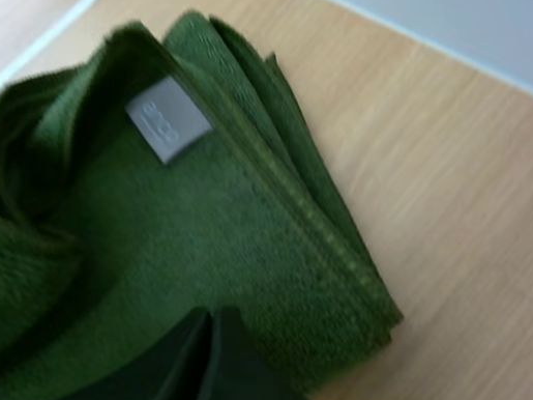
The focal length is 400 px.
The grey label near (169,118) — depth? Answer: Somewhere near 16.1 cm.
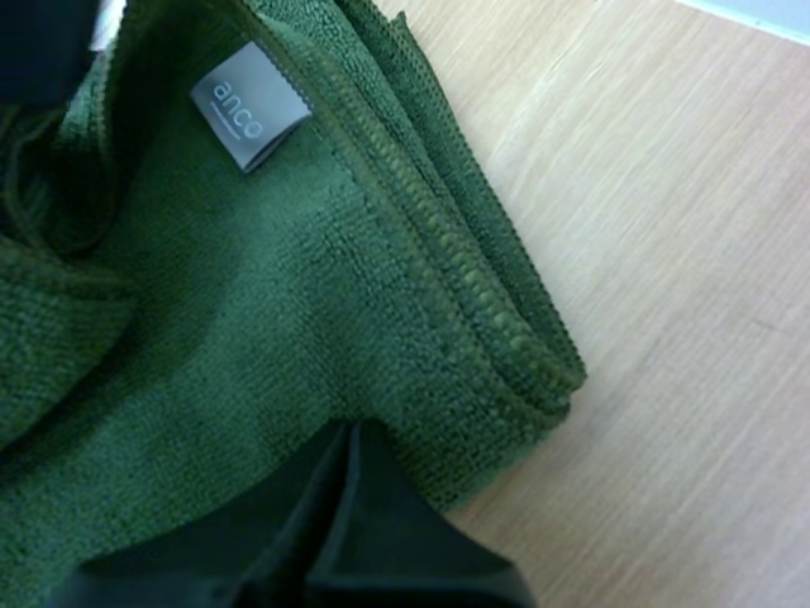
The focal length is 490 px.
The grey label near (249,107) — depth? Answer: Somewhere near 13.2 cm.
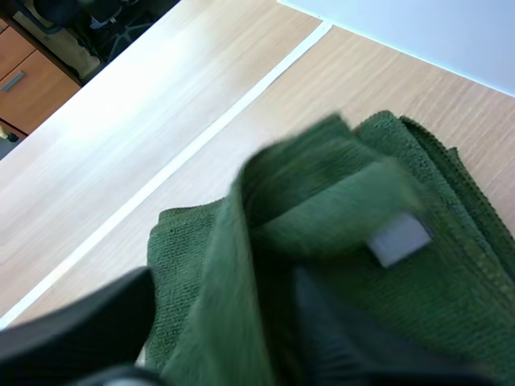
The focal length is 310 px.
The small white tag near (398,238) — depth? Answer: Somewhere near 13.1 cm.
